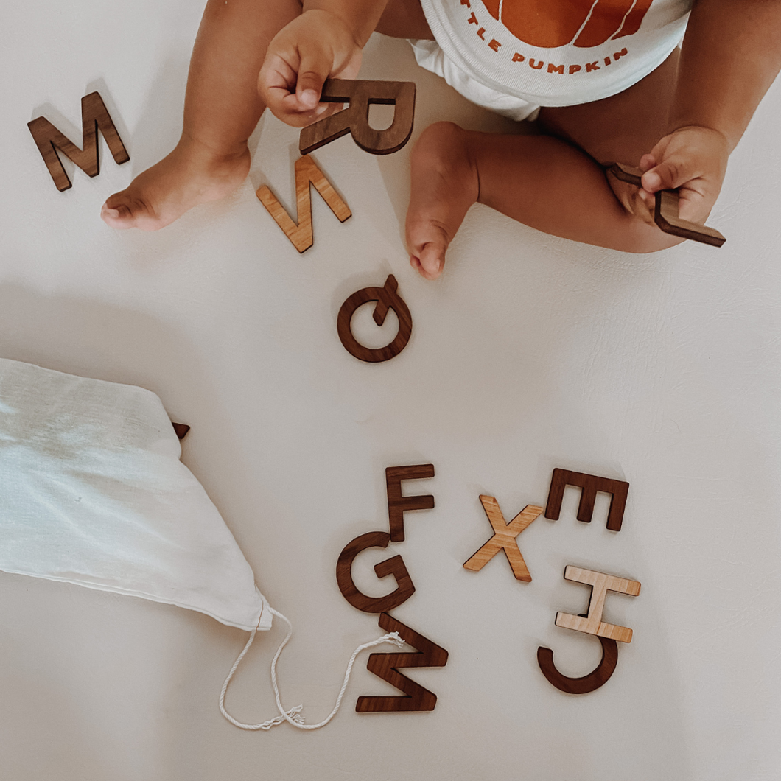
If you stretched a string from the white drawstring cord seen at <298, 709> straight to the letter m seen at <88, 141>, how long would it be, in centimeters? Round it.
47 centimeters.
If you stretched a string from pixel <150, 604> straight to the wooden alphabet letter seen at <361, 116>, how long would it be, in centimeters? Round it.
39 centimeters.
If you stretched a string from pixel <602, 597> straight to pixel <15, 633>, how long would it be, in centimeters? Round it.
44 centimeters.
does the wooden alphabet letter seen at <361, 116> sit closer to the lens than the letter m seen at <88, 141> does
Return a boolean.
True
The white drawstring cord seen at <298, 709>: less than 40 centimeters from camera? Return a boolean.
False
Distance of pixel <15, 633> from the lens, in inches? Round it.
31 inches.
